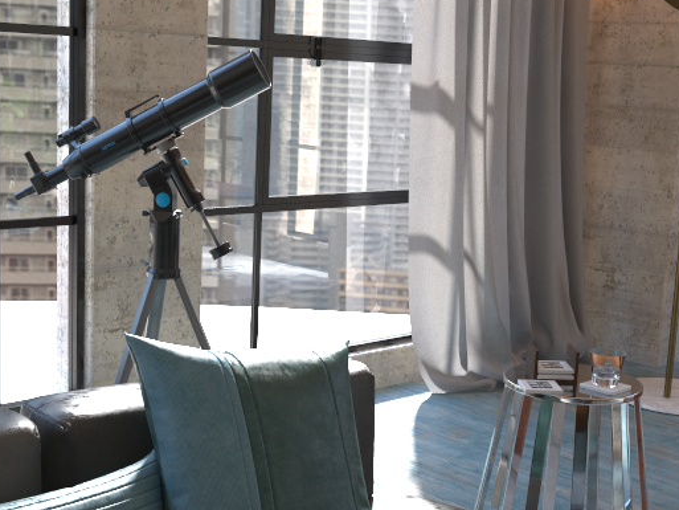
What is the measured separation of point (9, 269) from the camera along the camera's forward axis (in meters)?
3.89

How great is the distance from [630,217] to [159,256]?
3.02 m

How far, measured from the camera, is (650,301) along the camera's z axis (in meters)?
5.68

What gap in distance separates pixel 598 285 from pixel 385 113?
1.63 meters

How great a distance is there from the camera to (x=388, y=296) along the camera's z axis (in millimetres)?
5156

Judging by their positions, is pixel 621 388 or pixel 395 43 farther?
pixel 395 43

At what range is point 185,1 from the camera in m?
4.12

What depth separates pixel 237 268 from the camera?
455cm

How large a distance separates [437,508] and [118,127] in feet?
4.79

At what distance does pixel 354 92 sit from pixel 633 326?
1963 mm

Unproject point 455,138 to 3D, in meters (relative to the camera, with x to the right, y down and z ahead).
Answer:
(0.49, -0.49, 4.90)

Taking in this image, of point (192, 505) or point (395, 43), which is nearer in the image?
point (192, 505)

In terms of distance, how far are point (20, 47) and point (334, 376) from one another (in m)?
1.90

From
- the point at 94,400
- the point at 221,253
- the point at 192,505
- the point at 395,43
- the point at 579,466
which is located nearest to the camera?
the point at 192,505

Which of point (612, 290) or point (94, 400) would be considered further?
point (612, 290)

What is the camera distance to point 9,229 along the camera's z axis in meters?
3.87

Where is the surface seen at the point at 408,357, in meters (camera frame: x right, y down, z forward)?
(0.31, 0.45, 5.20)

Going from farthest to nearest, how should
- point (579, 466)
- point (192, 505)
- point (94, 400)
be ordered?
point (579, 466) > point (94, 400) > point (192, 505)

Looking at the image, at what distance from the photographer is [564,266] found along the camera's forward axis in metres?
5.38

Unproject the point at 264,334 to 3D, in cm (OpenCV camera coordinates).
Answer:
(-30, 32, 469)

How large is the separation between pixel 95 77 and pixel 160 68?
0.85 ft

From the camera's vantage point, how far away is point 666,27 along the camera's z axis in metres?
5.51

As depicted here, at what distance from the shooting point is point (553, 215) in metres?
5.24
